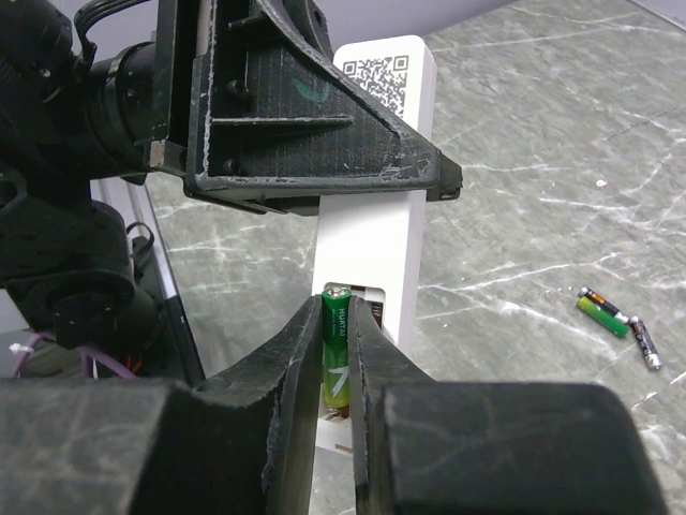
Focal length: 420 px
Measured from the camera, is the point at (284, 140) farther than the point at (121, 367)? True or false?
false

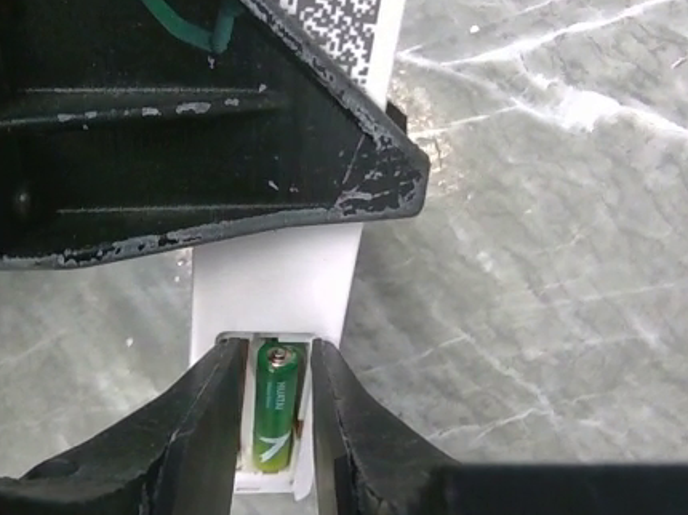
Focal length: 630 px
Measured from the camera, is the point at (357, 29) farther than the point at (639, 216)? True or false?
false

